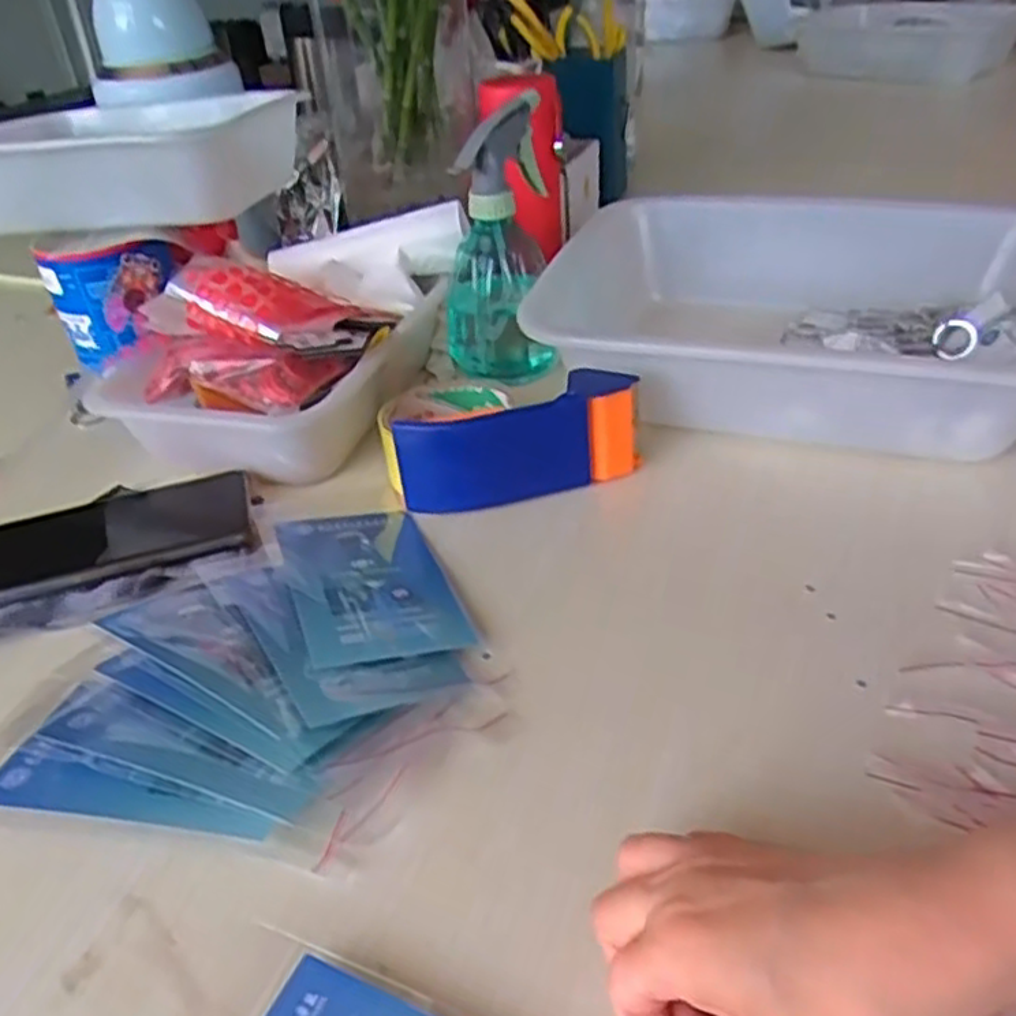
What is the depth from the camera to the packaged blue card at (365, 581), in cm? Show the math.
Edges: (276, 526), (477, 643)
Physical span across the line of sight ≈ 12.5 cm
Apparent span = √((477 - 276)² + (643 - 526)²) = 233 px
Focal length ≈ 860 px
Depth = focal length × physical span / apparent span = 860 × 12.5 / 233 = 46.1 cm
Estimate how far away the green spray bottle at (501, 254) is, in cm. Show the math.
Edges: (502, 105), (520, 382)
Physical span across the line of sight ≈ 19.8 cm
Apparent span = √((520 - 502)² + (382 - 105)²) = 278 px
Depth = focal length × physical span / apparent span = 860 × 19.8 / 278 = 61.3 cm
